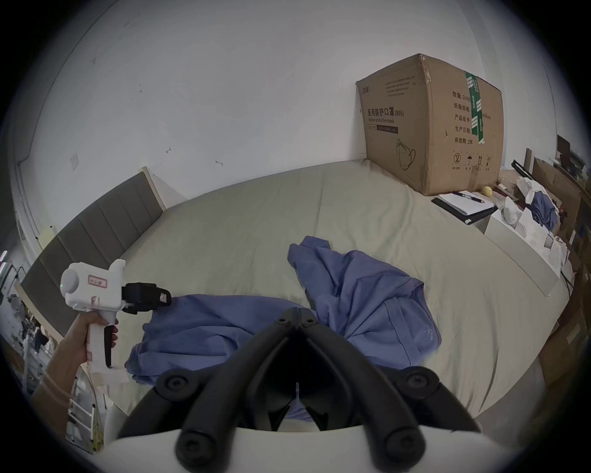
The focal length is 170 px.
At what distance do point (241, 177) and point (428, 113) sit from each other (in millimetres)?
1032

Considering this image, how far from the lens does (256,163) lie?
3.300ft

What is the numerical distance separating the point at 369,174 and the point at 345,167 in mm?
178

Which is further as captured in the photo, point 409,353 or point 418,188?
point 418,188

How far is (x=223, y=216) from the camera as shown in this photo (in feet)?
2.16

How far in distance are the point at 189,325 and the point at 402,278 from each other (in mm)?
389

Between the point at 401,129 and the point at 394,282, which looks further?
the point at 401,129

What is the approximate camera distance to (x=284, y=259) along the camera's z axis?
0.39 meters

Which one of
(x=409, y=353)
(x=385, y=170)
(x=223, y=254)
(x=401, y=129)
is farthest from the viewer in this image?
(x=385, y=170)

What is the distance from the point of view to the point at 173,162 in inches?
37.00

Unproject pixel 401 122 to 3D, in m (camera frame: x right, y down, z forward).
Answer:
(0.413, -0.446, 0.505)

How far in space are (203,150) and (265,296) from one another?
1040mm

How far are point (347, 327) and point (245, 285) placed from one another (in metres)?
0.22

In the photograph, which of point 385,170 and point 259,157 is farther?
point 259,157

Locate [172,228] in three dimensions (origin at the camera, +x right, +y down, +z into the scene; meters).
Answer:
(-0.602, -0.042, 0.721)

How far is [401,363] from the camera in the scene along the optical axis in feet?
0.50

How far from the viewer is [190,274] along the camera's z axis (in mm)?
411

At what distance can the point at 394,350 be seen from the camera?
0.553 ft

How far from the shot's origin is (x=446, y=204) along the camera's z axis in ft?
1.40

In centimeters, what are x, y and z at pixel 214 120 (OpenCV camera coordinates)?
(-48.2, -69.5, 82.6)

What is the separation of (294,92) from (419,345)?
3.738 feet

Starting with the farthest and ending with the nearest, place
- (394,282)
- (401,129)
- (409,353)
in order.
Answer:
(401,129)
(394,282)
(409,353)

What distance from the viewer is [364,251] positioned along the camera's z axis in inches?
14.10
